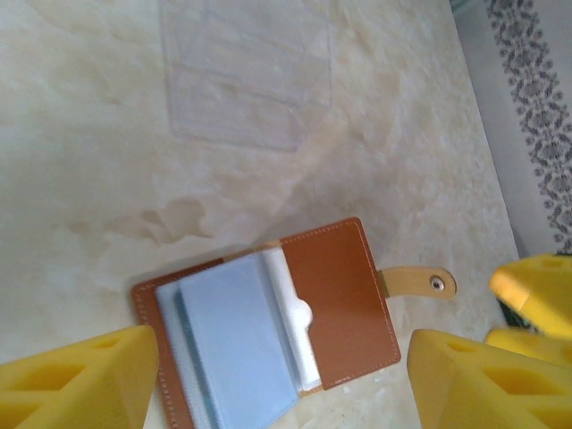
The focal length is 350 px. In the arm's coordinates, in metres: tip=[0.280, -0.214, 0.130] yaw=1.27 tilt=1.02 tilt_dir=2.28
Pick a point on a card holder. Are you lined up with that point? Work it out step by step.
Card holder: at (340, 304)
Going straight down, the gripper lands at: (131, 343)
Offset right in the image ≈ 0.122 m
Offset up in the image ≈ 0.026 m
Image right, in the arm's axes = (cos(yaw), sin(yaw)) = (cos(1.27), sin(1.27)) = (0.296, 0.955)
Image up, in the arm's axes = (-sin(yaw), cos(yaw)) = (-0.955, 0.296)
Move = offset right × image right + offset up × image up = 0.122 × (0.296, 0.955) + 0.026 × (-0.955, 0.296) = (0.011, 0.124) m
New position = tip + move = (0.280, -0.214) + (0.011, 0.124) = (0.291, -0.090) m
Distance to move = √(0.011² + 0.124²) = 0.124 m
Lined up (within 0.02 m)? 0.124 ≥ 0.02, so no
